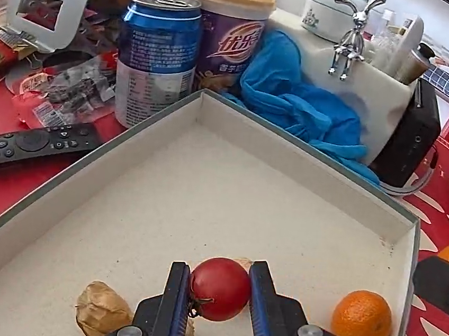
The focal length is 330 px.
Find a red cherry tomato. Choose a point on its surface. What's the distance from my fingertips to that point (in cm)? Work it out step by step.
Where the fingertips would meet: at (216, 275), depth ≈ 13.1 cm
Red cherry tomato: at (221, 289), depth ≈ 10.6 cm
Ahead = object depth − fingertip depth = 10.6 − 13.1 = -2.5 cm
Right of the fingertips ≈ 0.2 cm
Down from the fingertips ≈ -0.2 cm
Distance = √(ahead² + right² + down²) = √((-2.5)² + 0.2² + (-0.2)²) = 2.5 cm
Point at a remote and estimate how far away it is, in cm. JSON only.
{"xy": [6, 150], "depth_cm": 19.4}
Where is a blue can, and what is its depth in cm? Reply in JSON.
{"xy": [158, 58], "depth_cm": 21.2}
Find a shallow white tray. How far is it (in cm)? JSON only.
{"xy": [173, 190], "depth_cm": 22.1}
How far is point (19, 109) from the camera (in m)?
0.231
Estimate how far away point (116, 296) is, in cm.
13.9
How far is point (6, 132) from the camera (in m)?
0.235
